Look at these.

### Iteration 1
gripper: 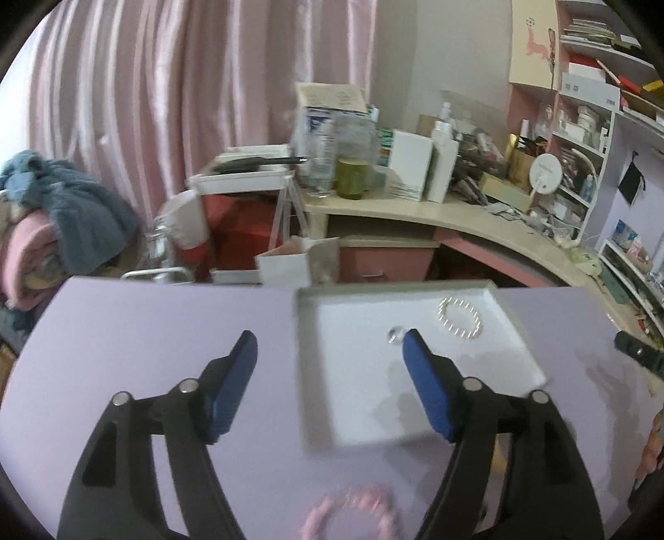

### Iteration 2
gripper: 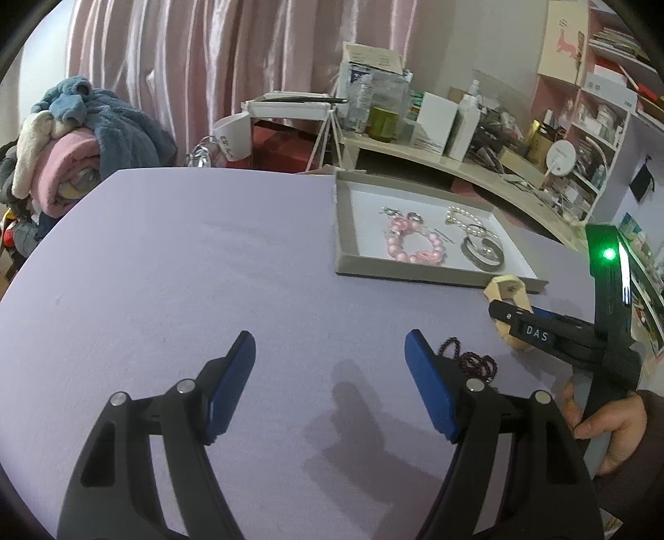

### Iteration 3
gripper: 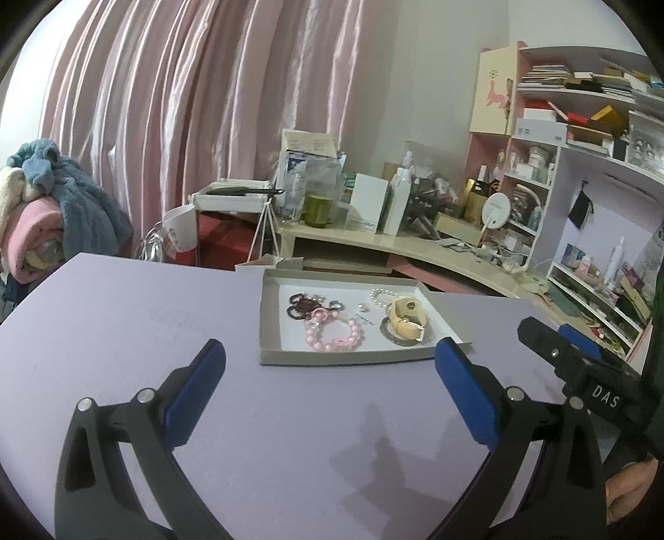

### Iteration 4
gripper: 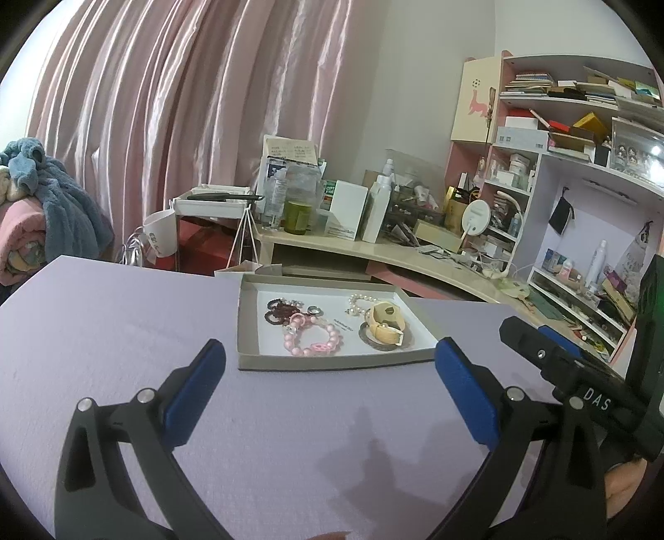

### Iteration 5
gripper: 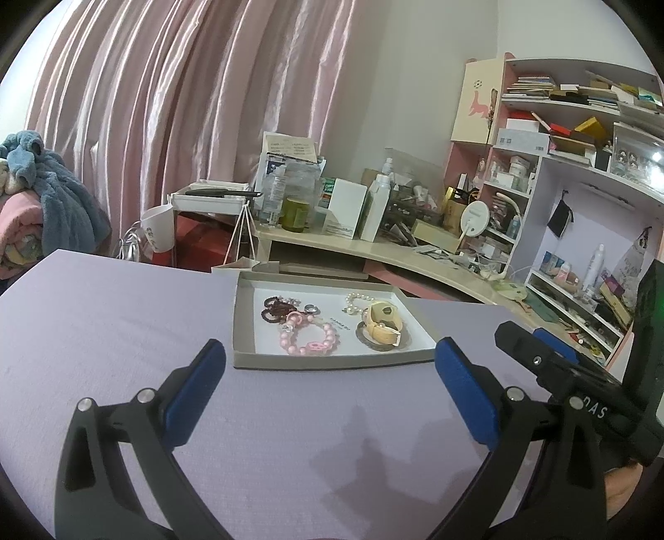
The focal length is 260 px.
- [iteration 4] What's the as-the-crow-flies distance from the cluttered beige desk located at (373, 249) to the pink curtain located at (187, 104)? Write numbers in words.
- ninety-two centimetres
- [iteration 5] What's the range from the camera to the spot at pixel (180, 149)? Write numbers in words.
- eighty centimetres
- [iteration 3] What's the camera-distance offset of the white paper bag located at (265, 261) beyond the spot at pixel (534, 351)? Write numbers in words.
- fifty-nine centimetres
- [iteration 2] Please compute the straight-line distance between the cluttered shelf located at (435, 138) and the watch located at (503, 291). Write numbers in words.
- sixty-three centimetres
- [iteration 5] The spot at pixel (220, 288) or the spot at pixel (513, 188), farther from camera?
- the spot at pixel (513, 188)
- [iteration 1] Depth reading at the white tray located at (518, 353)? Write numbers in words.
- twenty-six centimetres
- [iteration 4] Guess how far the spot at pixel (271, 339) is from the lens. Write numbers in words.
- thirty-two centimetres
